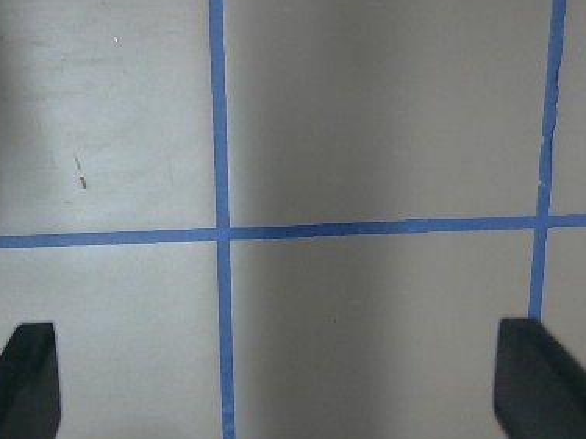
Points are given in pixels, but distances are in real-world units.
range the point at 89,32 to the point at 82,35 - 0.2 in.
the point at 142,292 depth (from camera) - 21.6 in.
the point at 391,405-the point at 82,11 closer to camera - The point at 82,11.
